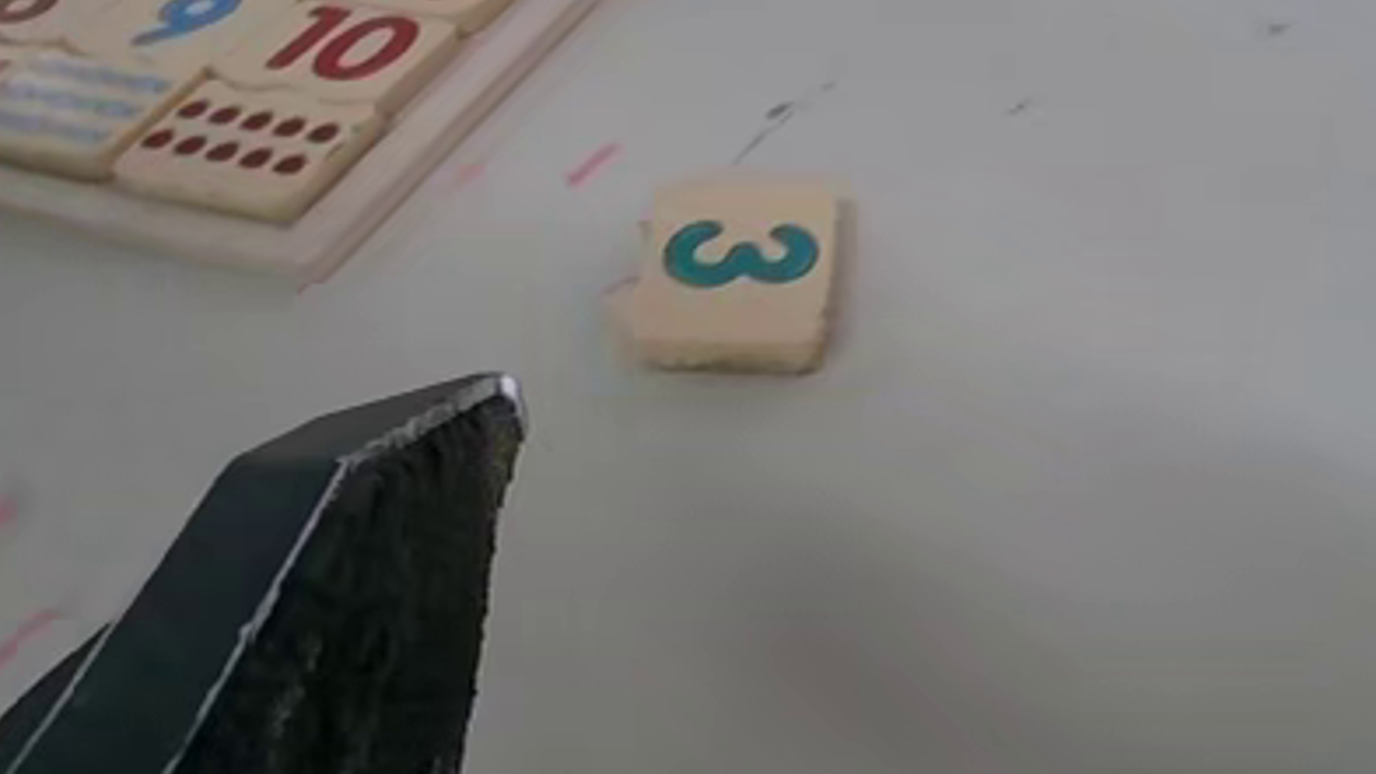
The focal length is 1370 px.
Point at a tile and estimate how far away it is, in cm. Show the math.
Location: (737, 271)
Edges: (640, 268), (836, 279)
Apparent size = sqrt((836 - 640)**2 + (279 - 268)**2) = 196 px
Real size ~ 2.7 cm
Depth = focal length * real size / apparent size = 1370 * 2.7 / 196 = 18.9 cm
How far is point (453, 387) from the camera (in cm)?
9.7
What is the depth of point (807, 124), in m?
0.217
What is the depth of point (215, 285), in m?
0.200
